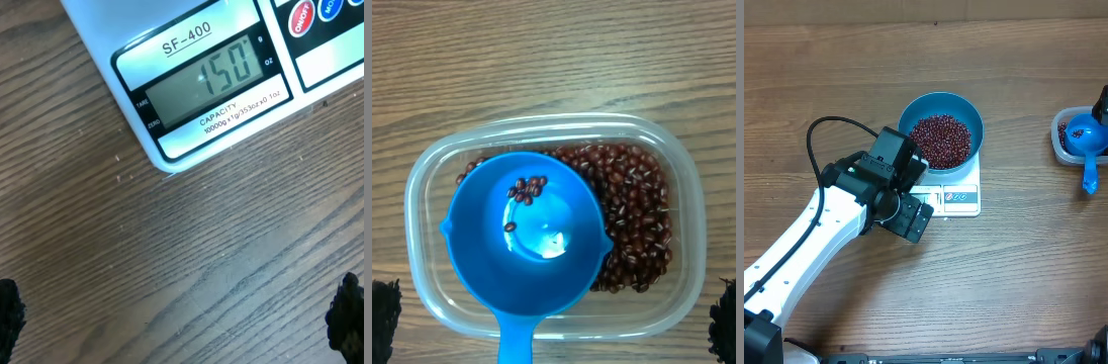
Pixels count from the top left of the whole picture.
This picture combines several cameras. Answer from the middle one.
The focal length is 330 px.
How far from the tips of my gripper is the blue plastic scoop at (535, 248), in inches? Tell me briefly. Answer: The blue plastic scoop at (535, 248) sits 5.0 inches from the gripper's fingertips.
